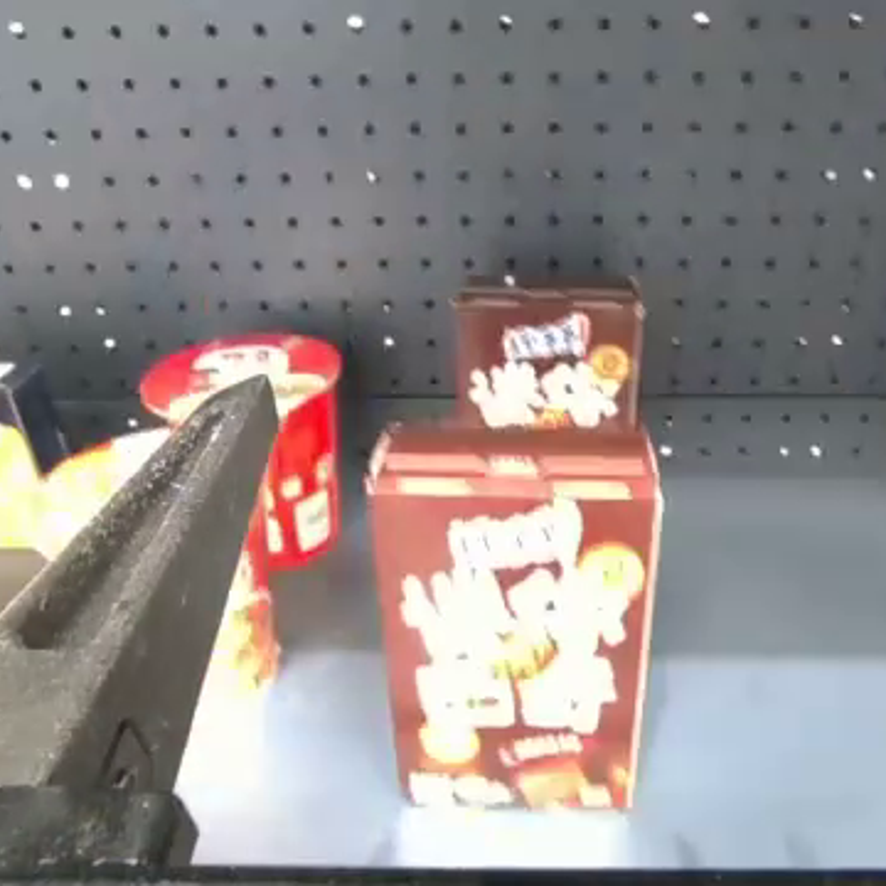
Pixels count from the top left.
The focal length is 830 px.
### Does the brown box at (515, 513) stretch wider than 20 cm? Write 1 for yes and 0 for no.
0

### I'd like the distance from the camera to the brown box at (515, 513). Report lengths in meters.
0.247 m

